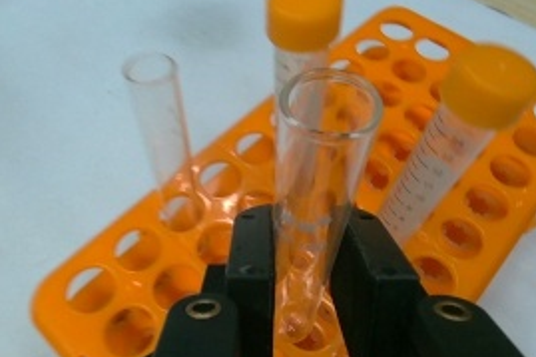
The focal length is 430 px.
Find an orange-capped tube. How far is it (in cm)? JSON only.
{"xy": [493, 82], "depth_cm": 9.8}
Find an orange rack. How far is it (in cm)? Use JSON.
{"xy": [108, 294], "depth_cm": 16.1}
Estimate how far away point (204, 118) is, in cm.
26.1
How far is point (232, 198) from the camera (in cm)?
17.9
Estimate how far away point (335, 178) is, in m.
0.06
